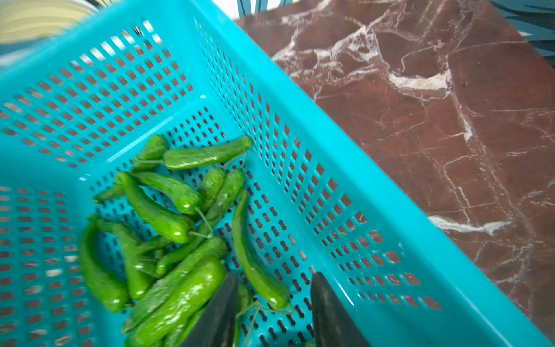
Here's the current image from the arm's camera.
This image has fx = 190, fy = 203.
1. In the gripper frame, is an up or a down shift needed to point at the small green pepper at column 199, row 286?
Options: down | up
down
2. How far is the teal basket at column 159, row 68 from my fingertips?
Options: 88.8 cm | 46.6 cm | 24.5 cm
24.5 cm
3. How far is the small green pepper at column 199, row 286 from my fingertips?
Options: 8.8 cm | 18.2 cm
8.8 cm
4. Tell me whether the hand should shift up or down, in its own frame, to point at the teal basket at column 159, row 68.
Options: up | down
up
